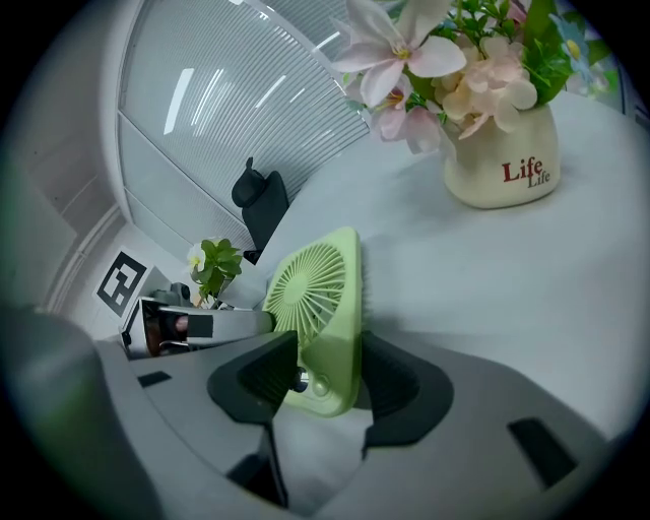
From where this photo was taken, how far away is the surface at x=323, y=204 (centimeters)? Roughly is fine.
34 cm
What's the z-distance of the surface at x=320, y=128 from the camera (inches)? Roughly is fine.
22 in
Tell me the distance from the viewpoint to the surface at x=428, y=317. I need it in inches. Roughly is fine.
4 in
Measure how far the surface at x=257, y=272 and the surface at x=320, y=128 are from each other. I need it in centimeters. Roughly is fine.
66 cm
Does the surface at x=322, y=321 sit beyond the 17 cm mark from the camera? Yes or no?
no
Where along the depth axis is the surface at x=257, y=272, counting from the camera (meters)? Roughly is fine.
0.27 m
